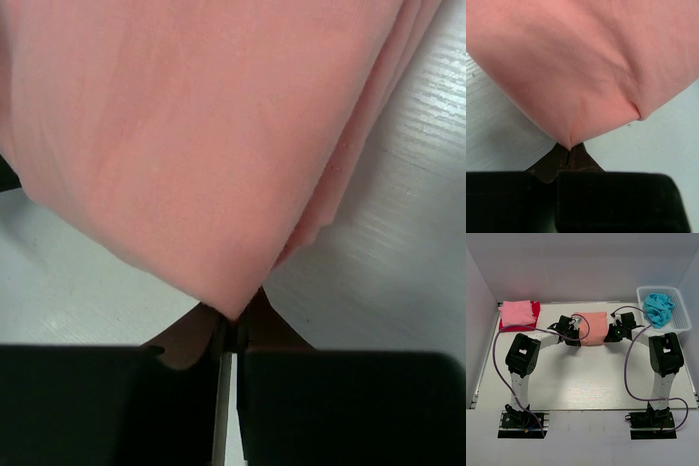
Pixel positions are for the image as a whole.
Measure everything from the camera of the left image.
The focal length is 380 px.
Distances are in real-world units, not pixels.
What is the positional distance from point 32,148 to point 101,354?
0.15m

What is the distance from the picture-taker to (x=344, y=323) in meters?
0.15

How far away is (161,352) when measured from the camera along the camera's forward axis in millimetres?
74

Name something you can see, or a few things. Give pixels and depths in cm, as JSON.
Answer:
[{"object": "layered cloth", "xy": [178, 136], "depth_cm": 12.0}]

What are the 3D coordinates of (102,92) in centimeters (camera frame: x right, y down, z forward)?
(-4.4, -4.8, 13.3)

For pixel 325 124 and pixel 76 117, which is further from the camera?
pixel 76 117

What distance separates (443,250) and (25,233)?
0.792 ft

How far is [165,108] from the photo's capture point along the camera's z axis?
12.2 cm

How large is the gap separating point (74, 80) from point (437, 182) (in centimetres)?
13.1

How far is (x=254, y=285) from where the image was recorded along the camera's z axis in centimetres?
11.0

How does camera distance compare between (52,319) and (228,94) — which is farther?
(52,319)

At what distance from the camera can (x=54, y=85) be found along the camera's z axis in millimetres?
143

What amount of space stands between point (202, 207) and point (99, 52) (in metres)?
0.07

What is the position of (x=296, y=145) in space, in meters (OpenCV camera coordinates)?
(0.018, -0.024, 0.104)

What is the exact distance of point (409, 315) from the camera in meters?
0.14

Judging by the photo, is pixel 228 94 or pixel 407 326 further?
pixel 407 326

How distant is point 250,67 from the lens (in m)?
0.11

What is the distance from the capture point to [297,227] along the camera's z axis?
0.424 ft
